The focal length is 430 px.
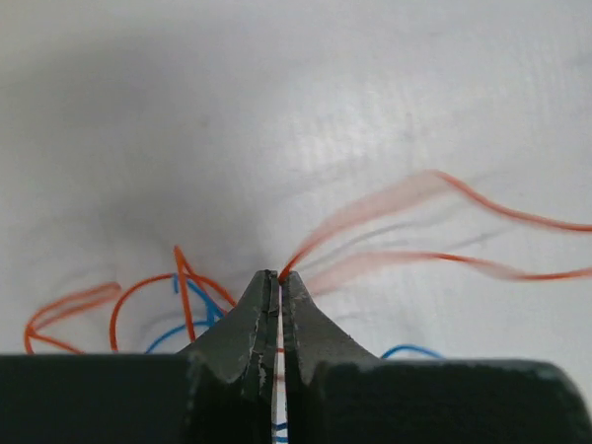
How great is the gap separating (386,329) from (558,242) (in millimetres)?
81

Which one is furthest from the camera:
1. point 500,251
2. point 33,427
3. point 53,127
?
point 500,251

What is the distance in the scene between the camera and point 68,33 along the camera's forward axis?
14.4 centimetres

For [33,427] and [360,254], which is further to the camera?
[360,254]

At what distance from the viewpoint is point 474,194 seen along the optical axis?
0.563 ft

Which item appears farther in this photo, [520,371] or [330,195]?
[330,195]

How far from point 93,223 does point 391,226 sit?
11.4 cm

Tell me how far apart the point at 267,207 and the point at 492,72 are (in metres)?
0.10

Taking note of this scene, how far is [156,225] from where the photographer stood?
16.0 centimetres

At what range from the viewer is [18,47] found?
0.470 ft

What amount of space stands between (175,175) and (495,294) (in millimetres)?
140

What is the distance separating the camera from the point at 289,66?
0.15 m

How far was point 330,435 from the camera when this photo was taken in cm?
3.1

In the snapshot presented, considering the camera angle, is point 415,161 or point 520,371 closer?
point 520,371

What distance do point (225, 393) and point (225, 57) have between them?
13.2cm

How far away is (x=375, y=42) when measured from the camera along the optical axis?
0.16 meters

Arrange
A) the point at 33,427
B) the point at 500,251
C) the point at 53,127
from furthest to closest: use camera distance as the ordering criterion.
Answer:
1. the point at 500,251
2. the point at 53,127
3. the point at 33,427

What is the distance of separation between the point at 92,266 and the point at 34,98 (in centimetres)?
6.3

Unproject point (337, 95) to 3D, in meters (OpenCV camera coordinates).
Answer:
(0.015, -0.047, 0.158)

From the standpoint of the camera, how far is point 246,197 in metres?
0.16

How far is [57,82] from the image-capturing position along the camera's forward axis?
147 millimetres

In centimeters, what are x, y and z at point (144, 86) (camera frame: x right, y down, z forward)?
(-5.4, -4.8, 15.0)

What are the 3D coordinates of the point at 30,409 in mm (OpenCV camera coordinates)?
(-20, 14, 31)
